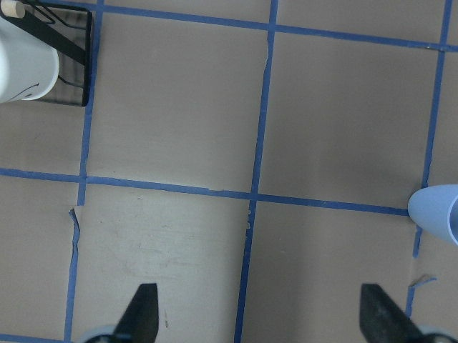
Q: In a straight line, how far is the cup @ (433, 207) from the fingertips?
A: Roughly 33.7 centimeters.
